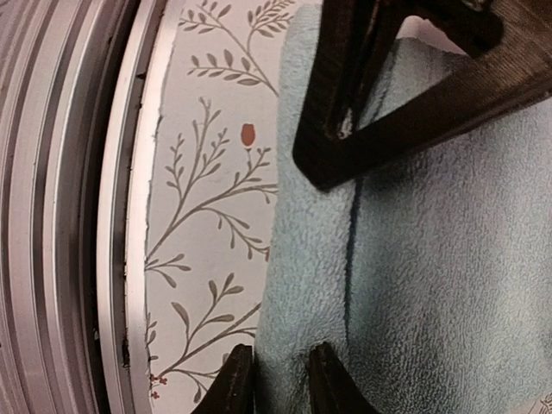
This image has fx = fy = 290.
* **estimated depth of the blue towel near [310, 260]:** 9.0 cm.
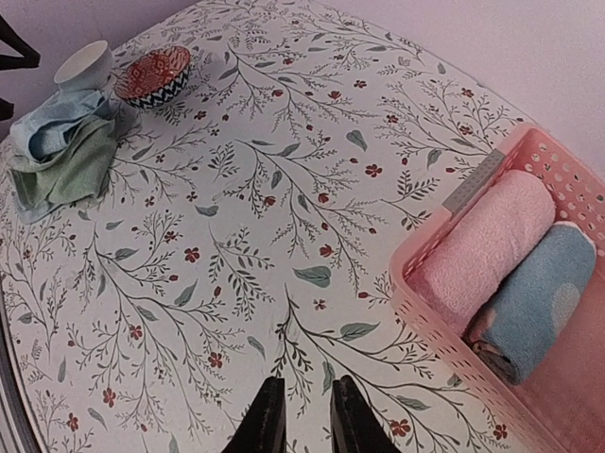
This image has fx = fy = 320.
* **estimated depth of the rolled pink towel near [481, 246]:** 20.7 cm.
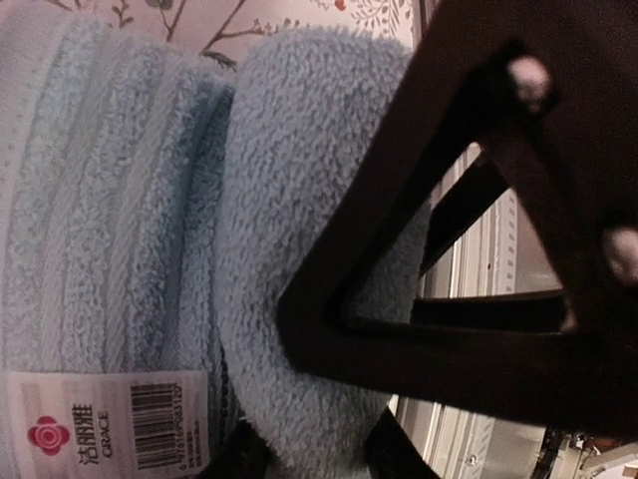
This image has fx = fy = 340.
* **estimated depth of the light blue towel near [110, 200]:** 7.2 cm.
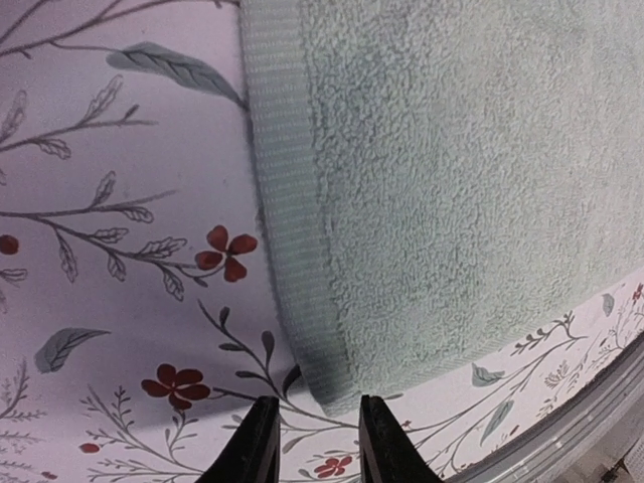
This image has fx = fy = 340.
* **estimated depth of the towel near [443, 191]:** 9.6 cm.
